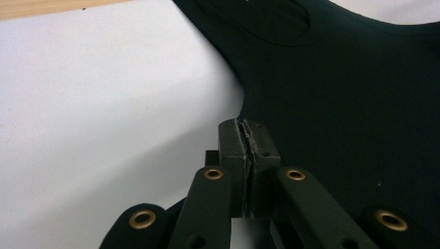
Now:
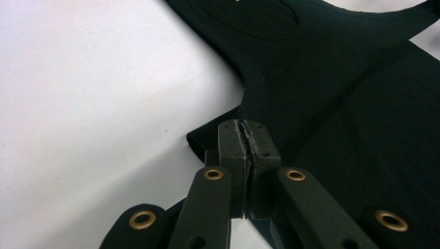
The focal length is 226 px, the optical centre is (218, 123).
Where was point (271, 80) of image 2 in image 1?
[355, 177]
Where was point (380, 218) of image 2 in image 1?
on the gripper
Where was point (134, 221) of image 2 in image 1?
on the gripper
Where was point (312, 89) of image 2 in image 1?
[407, 194]
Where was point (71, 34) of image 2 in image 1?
[128, 110]
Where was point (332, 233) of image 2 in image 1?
on the gripper
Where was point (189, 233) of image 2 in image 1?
on the gripper
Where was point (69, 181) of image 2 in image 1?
out of view
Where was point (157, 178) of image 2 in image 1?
out of view
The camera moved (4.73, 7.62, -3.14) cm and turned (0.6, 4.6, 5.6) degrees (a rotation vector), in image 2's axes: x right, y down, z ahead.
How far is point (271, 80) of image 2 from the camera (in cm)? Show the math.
In image 1: (355, 177)
Lens distortion: small
With the camera's turn undone = (355, 177) rotated by (-0.6, -4.6, -5.6) degrees = (336, 165)
Shift in y = 165 - 80 = 85 px
Pixels from centre = 165 - 123 = 42 px
Depth = (focal length * move down - pixels from centre * move ahead) / shift = (226 * 7.62 - 42 * (-3.14)) / 85 = (1722.12 - (-131.88)) / 85 = 1854 / 85 = 21.8 cm
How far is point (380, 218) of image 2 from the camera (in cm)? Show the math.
In image 1: it moves with the camera, so can't triangulate
Depth by eye: about 5.5 cm
